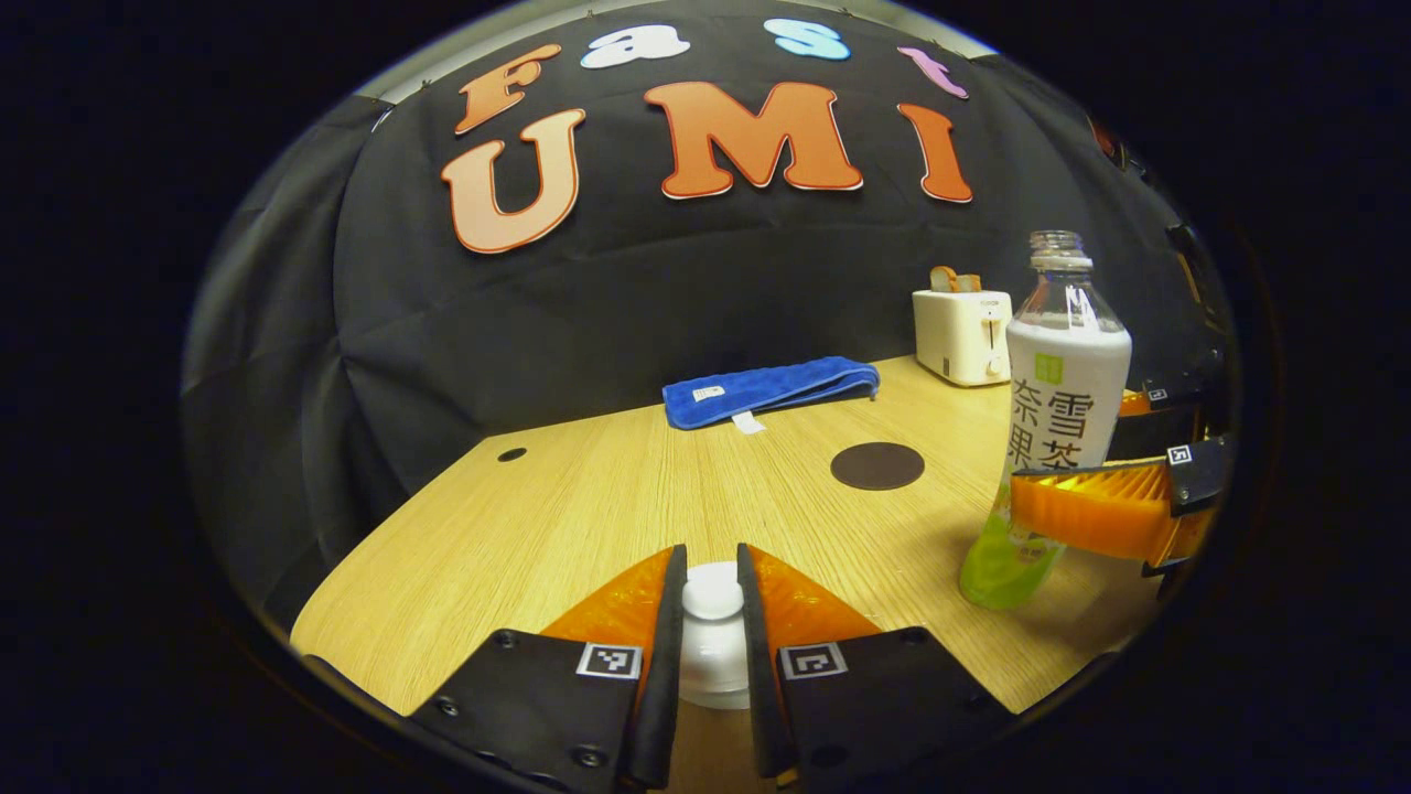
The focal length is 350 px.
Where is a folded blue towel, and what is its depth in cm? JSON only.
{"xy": [772, 388], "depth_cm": 57.0}
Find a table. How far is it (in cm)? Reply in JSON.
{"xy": [573, 507], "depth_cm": 36.1}
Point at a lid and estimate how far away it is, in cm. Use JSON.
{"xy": [712, 631], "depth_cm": 9.2}
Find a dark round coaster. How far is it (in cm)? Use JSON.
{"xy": [878, 465], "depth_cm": 32.2}
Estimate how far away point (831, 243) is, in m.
0.535
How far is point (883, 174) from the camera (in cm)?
46.0
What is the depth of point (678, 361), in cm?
64.9
